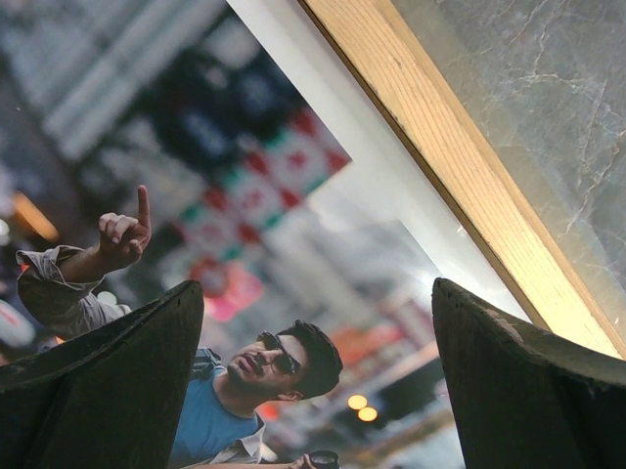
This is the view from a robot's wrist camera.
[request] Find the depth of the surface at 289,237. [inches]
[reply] Around 6.2 in.
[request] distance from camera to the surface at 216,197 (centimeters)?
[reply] Around 15.4 cm.
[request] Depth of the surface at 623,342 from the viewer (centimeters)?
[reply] Around 17.2 cm.
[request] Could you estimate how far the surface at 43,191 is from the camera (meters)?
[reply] Around 0.157 m.
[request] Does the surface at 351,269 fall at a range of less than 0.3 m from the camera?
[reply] Yes.
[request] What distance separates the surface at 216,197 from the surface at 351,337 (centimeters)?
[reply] Around 7.8 cm.
